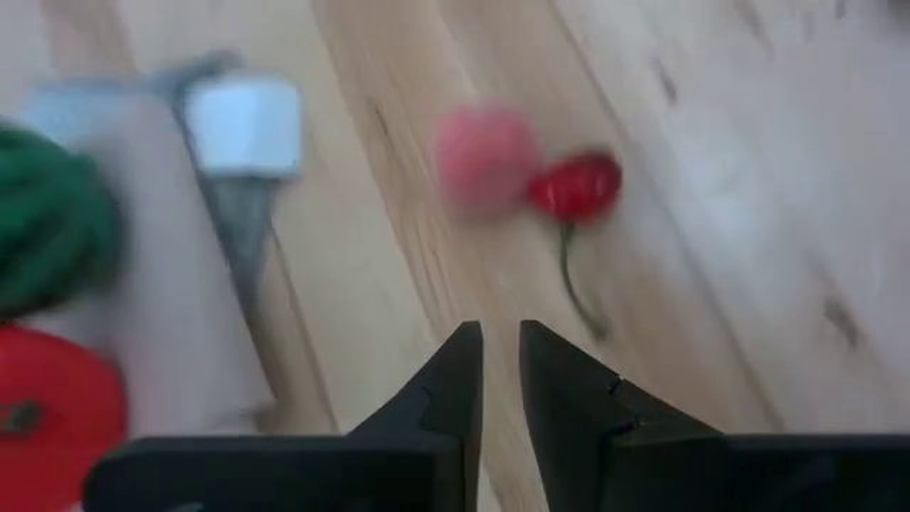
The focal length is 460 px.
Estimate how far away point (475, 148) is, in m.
0.12
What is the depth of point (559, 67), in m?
0.14
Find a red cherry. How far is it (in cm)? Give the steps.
Pixel: (573, 192)
Opposite edges: (548, 212), (616, 161)
Size in pixels = √((616 - 548)² + (212 - 161)²) = 85 px
Actual size ≈ 2.2 cm
Depth = focal length · actual size / size in pixels = 460 · 2.2 / 85 = 11.9 cm
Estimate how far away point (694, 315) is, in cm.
12.5
